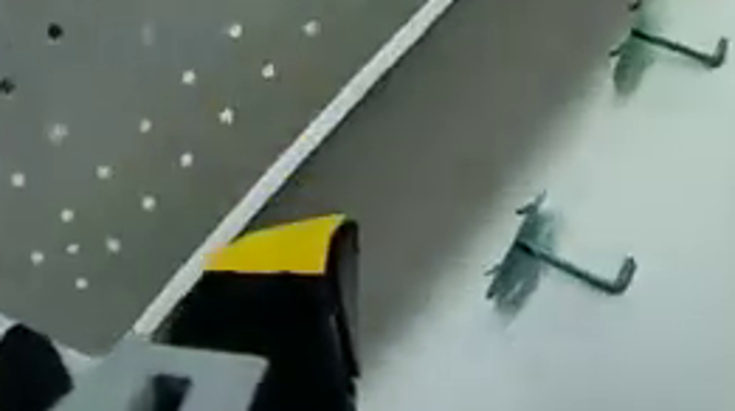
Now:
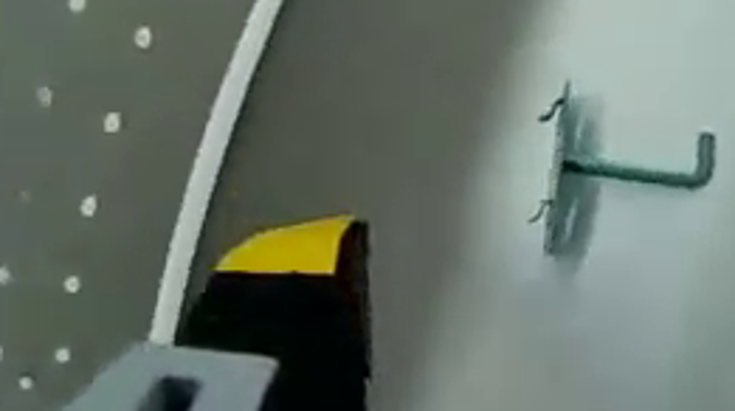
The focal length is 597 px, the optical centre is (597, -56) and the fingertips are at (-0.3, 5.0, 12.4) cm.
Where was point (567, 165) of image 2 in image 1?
[521, 246]
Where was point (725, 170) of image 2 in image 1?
[639, 288]
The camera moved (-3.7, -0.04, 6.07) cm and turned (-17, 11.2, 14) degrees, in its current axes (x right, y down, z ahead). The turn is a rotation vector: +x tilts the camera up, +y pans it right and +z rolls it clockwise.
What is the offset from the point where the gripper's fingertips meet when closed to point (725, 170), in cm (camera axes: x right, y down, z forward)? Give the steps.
In image 1: (639, 288)
Lens distortion: significant, but it mostly cancels in the depth
With the camera's turn undone = (639, 288) rotated by (17, -11.2, -14) degrees = (577, 77)
Shift in x = 577 − 725 = -148 px
Pixels from centre = 577 − 597 = -20 px
Depth = (focal length × move right − pixels from centre × move ahead) / shift = (597 × (-3.7) − (-20) × 6.07) / (-148) = (-2208.9 − (-121.4)) / (-148) = -2087.5 / (-148) = 14.1 cm
Right of the camera ≈ 3.2 cm
Down from the camera ≈ 5.7 cm
From the fingertips = (right, down, depth) − fingertips = (3.2, 5.7, 14.1) − (-0.3, 5.0, 12.4) = (3.5, 0.7, 1.7) cm
Between the fingers? no
